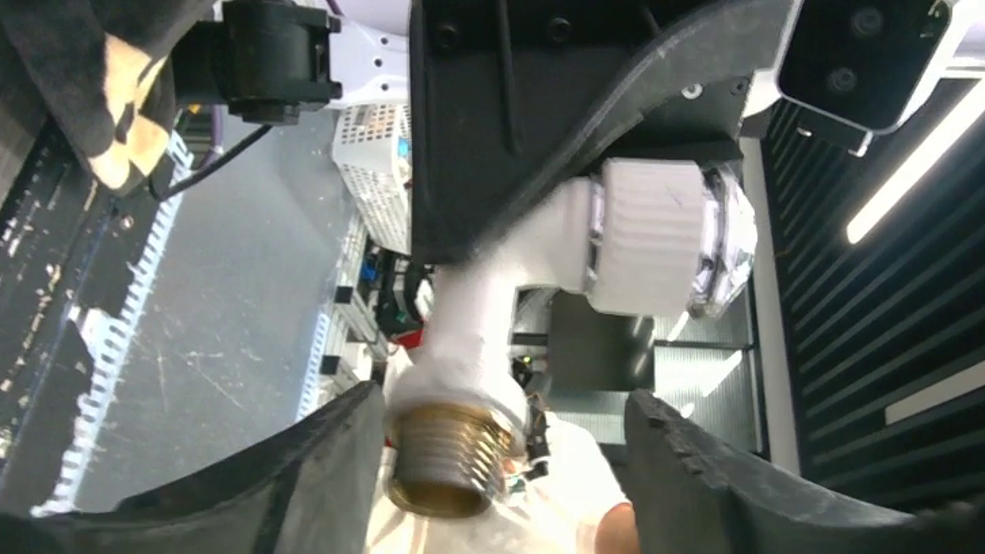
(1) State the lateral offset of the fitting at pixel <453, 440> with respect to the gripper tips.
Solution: 7 millimeters left
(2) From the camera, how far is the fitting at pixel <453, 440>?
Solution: 99 millimeters
